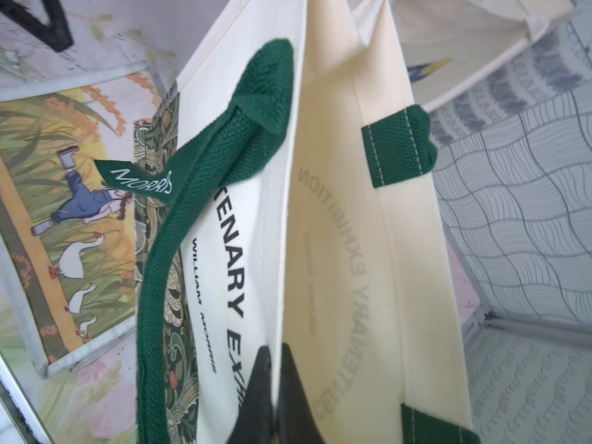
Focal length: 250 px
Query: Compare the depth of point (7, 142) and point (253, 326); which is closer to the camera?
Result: point (253, 326)
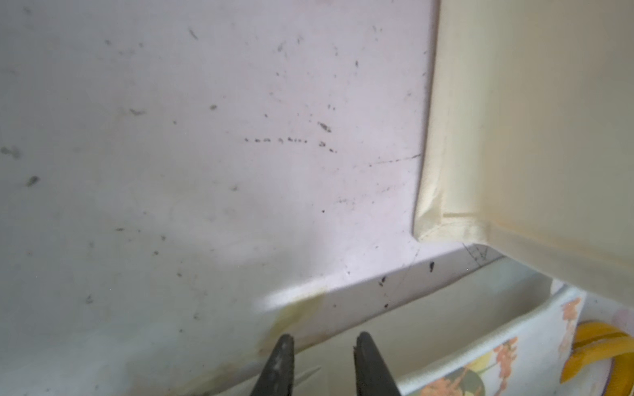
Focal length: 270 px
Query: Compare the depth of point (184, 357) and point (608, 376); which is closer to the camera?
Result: point (184, 357)
